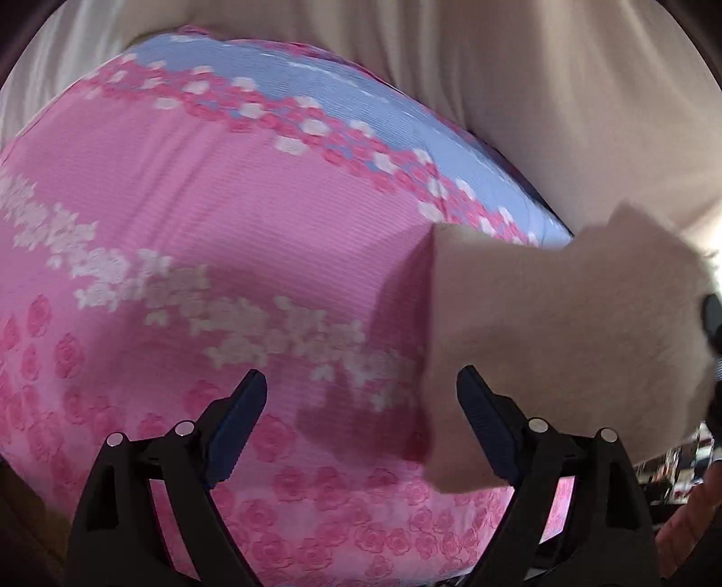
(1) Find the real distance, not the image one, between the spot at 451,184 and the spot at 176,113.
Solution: approx. 427 millimeters
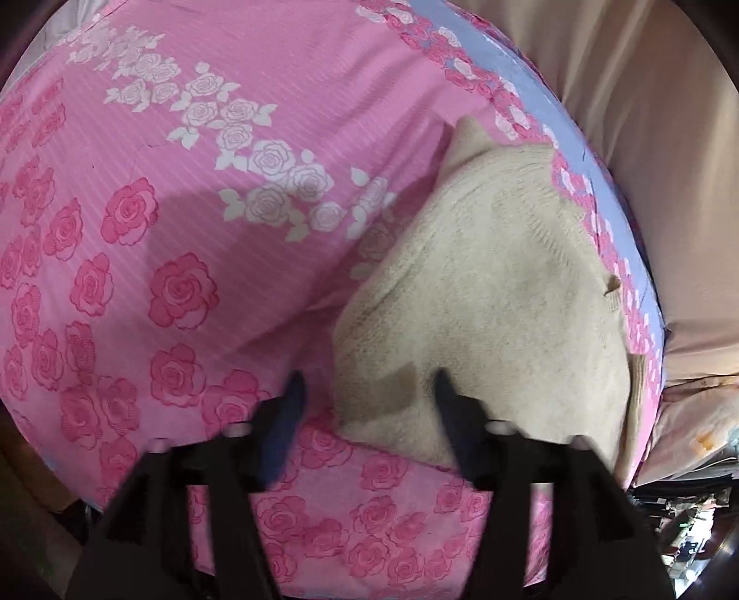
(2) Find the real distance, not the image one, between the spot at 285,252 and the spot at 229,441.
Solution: approx. 97 millimeters
